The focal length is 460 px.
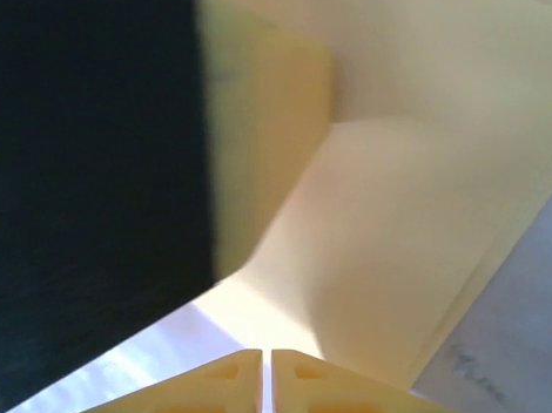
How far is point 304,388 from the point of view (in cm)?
7.3

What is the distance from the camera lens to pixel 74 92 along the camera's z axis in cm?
4.0

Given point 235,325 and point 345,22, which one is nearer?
point 345,22

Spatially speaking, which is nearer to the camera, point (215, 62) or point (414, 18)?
point (215, 62)

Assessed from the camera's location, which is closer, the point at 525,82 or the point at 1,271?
the point at 1,271

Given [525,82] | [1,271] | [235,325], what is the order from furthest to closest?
[235,325]
[525,82]
[1,271]

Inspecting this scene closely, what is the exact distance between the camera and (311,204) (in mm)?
95

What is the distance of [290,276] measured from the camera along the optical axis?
10.3 cm

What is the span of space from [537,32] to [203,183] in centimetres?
5.3

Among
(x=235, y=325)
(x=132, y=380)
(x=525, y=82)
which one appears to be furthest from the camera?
(x=132, y=380)

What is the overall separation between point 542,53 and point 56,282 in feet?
0.23

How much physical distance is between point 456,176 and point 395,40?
0.082 ft

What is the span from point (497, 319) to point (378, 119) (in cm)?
4.1

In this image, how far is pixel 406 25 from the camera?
75 millimetres

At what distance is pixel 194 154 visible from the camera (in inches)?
1.95

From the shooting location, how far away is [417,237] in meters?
0.09

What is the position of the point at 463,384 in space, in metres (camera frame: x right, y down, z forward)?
(0.036, 0.034, 0.089)

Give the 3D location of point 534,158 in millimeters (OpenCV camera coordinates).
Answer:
(40, -7, 71)

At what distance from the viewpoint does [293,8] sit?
0.276 ft

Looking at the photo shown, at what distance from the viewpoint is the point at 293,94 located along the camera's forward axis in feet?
0.22

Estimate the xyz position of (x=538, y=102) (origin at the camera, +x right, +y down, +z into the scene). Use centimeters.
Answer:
(3.9, -1.5, 6.9)

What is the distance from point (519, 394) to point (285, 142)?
62 millimetres

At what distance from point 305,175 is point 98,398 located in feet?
0.43
